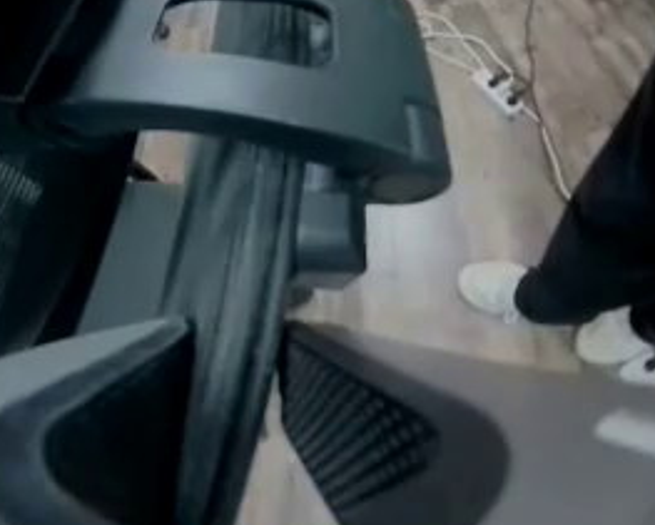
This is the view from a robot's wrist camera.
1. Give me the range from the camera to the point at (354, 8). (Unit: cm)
~10.9 cm
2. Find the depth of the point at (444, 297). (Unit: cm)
~112.9 cm
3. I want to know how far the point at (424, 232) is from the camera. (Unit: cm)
~118.0 cm
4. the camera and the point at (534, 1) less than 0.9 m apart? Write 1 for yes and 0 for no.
0
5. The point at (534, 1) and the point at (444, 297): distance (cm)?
~127.6 cm
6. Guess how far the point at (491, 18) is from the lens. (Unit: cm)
~133.8 cm
